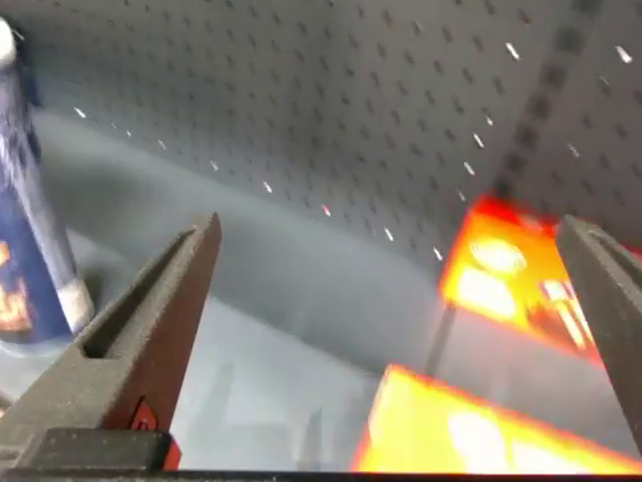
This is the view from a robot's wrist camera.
[INFO] the point at (x=454, y=30) depth from viewpoint (millimetres): 344
[INFO] the point at (x=309, y=36) depth estimate (millimetres): 401
[INFO] camera range to the point at (x=129, y=117) (millimetres): 561
[INFO] nearer of the point at (x=211, y=91) and the point at (x=443, y=458): point at (x=443, y=458)
[INFO] distance between the point at (x=129, y=117) and the point at (x=443, y=458) (millimetres): 529
[INFO] depth to the point at (x=565, y=27) (millimetres): 308
